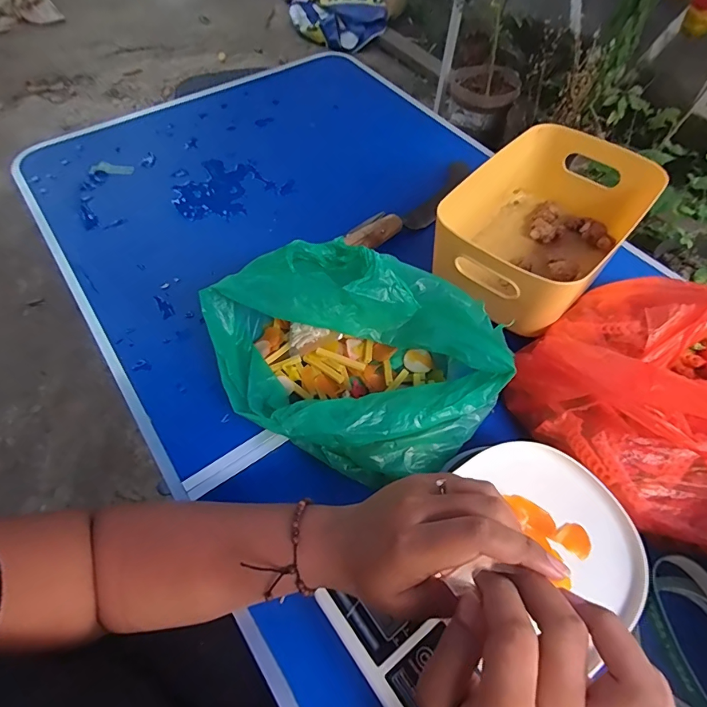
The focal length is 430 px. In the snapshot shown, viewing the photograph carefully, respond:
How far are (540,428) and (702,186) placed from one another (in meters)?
1.057

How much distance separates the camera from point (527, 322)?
1.445ft

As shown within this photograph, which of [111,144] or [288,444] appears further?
[111,144]

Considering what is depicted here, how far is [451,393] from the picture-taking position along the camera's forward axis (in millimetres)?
372

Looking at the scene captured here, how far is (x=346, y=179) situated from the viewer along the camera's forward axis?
701 mm

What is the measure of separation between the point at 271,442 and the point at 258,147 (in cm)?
48.6

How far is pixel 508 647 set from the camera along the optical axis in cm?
18.1

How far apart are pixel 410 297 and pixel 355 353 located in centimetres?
8.1

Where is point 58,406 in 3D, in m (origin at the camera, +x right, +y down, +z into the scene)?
(-0.773, 0.140, 1.130)

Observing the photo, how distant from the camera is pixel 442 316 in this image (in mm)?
399

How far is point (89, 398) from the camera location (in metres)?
1.120

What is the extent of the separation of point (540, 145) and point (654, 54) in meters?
1.585

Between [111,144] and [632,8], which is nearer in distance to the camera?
[111,144]

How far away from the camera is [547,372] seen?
1.254 ft

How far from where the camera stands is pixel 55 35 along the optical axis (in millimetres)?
1925

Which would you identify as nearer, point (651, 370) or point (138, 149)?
point (651, 370)

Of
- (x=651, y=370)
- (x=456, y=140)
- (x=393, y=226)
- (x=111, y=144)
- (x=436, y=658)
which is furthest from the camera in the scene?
(x=456, y=140)

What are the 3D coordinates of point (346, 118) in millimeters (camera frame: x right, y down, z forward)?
(-12, -393, 721)

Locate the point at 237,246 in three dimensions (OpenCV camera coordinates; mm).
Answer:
(-148, -137, 553)

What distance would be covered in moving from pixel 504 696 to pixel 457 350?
252 millimetres

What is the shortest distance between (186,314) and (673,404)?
1.495 feet

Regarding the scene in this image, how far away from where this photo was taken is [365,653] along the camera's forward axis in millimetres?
314

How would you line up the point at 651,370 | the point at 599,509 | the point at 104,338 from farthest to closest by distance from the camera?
1. the point at 104,338
2. the point at 599,509
3. the point at 651,370
